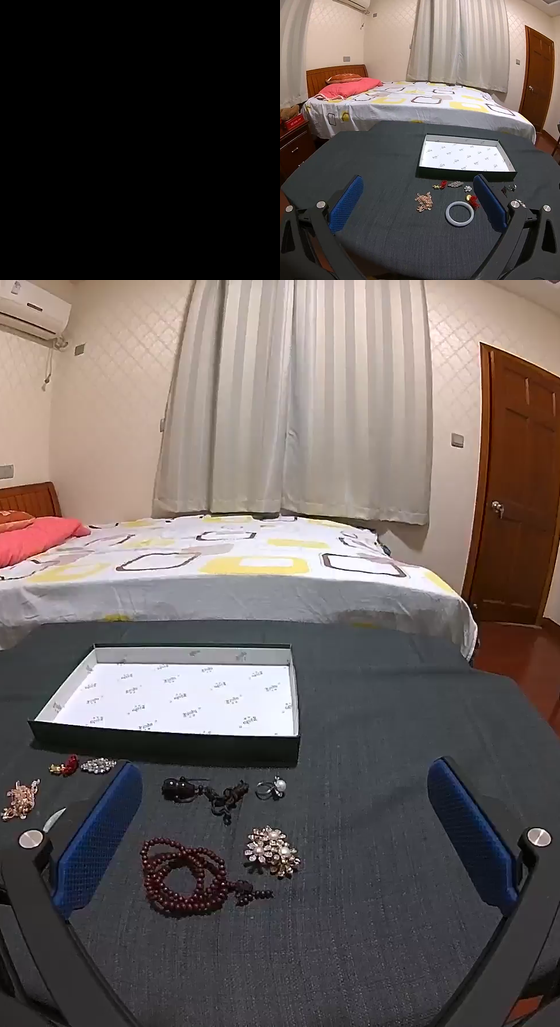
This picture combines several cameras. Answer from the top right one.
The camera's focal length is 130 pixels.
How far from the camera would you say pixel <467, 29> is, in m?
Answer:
about 1.397 m
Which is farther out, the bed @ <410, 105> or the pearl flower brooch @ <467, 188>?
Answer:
the bed
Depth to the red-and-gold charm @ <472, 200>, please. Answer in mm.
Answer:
about 294 mm
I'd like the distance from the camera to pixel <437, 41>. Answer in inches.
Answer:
about 62.8 in
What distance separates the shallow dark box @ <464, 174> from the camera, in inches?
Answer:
about 14.3 in
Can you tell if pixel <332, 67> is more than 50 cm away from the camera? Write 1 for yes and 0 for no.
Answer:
1
